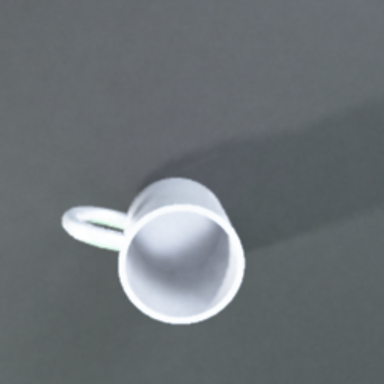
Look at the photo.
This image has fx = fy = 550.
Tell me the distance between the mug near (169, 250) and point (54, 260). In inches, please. Approximately 3.1 in.
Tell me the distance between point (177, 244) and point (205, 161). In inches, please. Approximately 2.3 in.
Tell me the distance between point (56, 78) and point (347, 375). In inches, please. Approximately 11.3 in.
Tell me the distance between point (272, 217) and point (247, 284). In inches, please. Approximately 1.9 in.
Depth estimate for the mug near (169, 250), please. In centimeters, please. Approximately 36.4 cm.
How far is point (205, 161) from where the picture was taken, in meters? Approximately 0.357 m.
